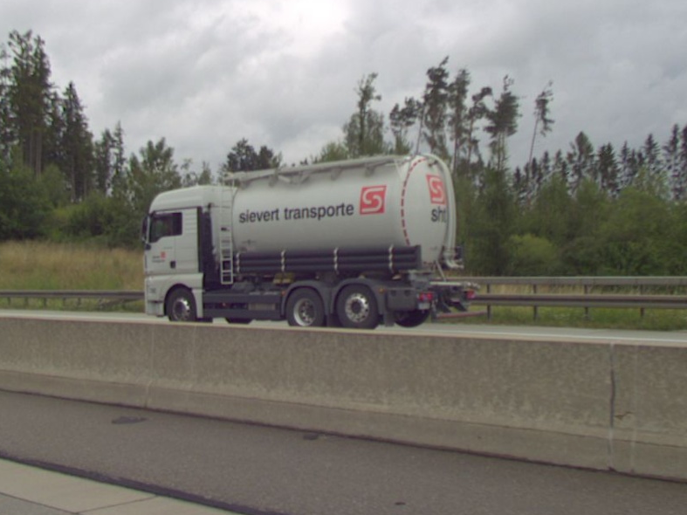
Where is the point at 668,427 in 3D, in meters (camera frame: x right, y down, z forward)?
(2.20, 1.13, 6.23)

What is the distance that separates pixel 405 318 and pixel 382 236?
174cm

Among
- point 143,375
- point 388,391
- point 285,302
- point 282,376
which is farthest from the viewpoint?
point 285,302

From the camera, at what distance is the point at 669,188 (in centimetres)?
4251

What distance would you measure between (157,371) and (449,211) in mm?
9446

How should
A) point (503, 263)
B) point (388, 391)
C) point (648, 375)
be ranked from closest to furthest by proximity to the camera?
1. point (648, 375)
2. point (388, 391)
3. point (503, 263)

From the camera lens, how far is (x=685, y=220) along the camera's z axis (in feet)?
142

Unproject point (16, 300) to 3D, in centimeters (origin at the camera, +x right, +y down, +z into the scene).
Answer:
(-1406, 179, 3609)

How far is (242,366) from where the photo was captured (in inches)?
331

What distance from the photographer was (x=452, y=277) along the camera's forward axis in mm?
18197

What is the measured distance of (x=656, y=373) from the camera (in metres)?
6.32

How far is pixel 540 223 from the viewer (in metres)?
18.2

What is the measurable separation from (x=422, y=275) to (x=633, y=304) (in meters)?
6.26

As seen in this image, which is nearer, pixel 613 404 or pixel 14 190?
pixel 613 404

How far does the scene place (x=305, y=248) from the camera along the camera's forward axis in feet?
64.1

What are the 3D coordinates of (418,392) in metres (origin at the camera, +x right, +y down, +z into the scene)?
(0.60, 1.08, 7.30)

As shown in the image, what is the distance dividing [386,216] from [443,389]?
1117 centimetres

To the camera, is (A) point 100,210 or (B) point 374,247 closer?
(B) point 374,247

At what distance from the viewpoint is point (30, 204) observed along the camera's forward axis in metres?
64.0

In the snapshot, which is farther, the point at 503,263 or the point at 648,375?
the point at 503,263

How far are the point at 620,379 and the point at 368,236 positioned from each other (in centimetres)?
1230

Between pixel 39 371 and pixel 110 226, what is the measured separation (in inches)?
2166

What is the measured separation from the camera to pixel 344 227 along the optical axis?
1878 cm
